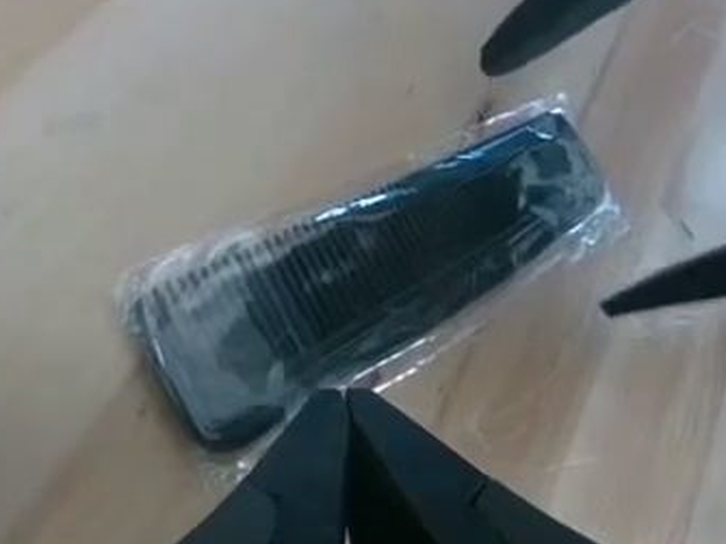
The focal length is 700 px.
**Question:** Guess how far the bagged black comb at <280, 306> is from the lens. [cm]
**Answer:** 12.4 centimetres

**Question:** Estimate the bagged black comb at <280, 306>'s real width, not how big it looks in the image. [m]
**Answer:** 0.032 metres

